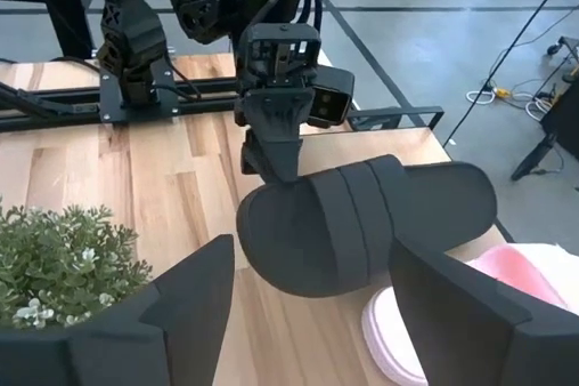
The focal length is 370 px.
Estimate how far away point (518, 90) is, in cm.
249.3
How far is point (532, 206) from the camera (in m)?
1.82
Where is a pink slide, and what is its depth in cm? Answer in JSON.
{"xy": [549, 273], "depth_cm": 29.1}
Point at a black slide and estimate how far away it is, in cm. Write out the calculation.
Position in the image: (319, 222)
Opposite edges: (354, 164), (381, 274)
Apparent size = √((381 - 354)² + (274 - 164)²) = 113 px
Actual size ≈ 9.5 cm
Depth = focal length × actual size / apparent size = 370 × 9.5 / 113 = 31.1 cm
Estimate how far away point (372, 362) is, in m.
0.43
